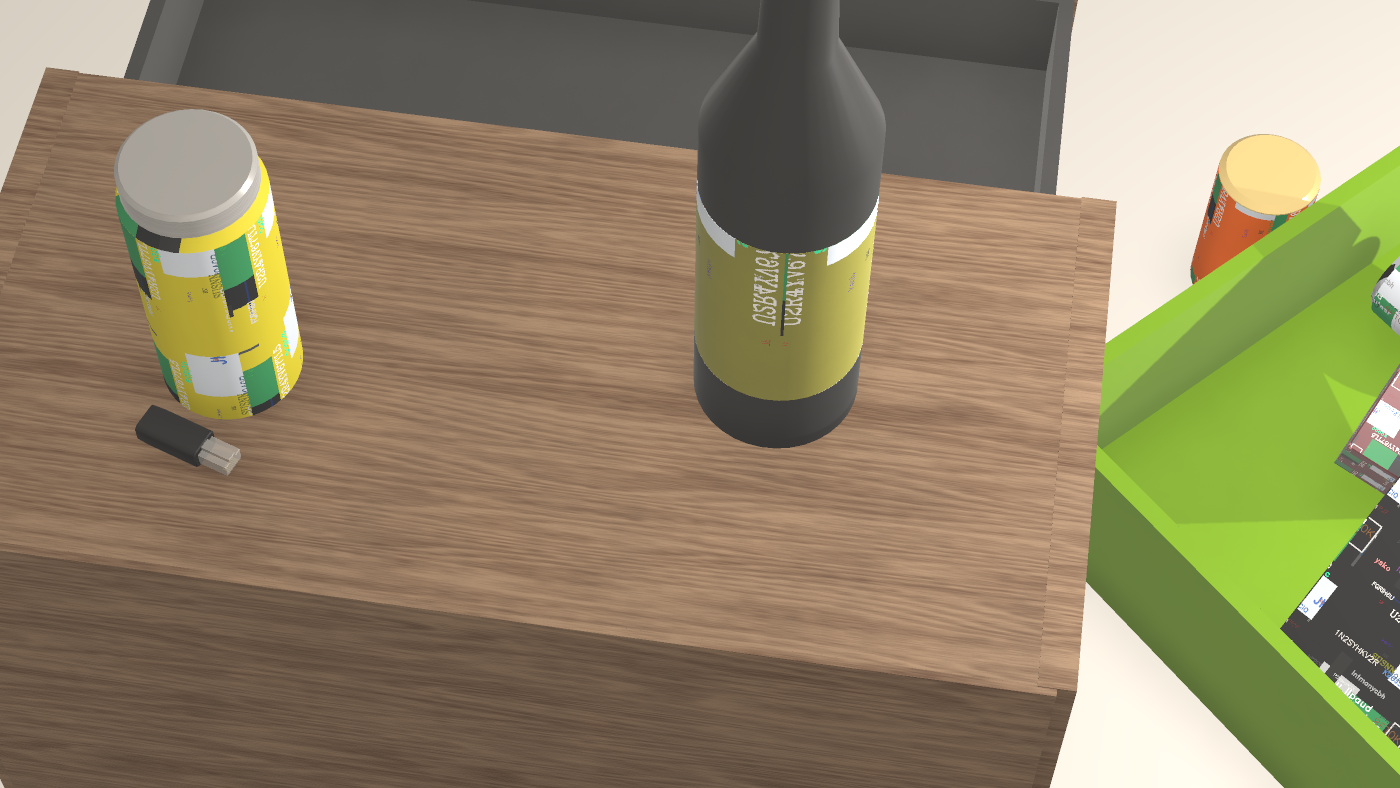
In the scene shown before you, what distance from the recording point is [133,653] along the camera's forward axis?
49.61 inches

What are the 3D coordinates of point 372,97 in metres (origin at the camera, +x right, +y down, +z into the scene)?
(-0.175, -0.159, 1.446)

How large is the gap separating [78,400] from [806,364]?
33.7 cm

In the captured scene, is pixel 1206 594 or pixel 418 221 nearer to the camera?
pixel 418 221

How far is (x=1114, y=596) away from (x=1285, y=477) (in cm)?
15.5

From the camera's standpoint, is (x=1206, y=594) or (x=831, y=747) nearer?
(x=831, y=747)

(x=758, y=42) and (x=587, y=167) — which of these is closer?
(x=758, y=42)

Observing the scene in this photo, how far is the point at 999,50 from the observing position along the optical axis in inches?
57.24

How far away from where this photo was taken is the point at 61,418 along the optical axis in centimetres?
123.1

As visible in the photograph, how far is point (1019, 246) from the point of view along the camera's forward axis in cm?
129.0

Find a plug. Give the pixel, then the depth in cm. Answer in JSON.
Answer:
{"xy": [186, 440], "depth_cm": 121.2}

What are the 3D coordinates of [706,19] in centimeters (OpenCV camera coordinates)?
(0.4, -20.3, 146.8)

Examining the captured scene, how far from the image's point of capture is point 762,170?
1066mm

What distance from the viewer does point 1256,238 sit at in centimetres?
176.0

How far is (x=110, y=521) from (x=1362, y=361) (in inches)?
36.95

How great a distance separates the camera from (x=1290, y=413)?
5.875ft

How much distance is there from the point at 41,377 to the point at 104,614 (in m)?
0.11

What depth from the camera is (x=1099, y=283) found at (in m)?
1.28
